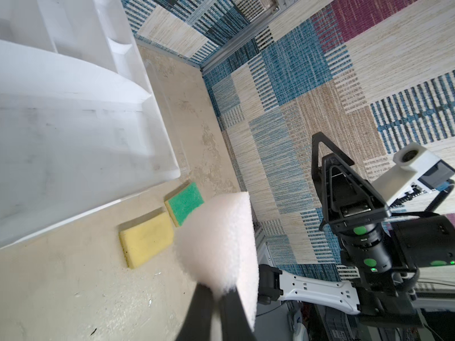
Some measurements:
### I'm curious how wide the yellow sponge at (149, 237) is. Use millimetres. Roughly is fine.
approximately 68 millimeters

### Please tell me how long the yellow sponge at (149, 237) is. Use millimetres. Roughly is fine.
approximately 109 millimeters

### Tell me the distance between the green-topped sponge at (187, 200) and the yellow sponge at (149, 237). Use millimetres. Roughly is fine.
approximately 141 millimeters

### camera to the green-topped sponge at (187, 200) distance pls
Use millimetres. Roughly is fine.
approximately 517 millimeters

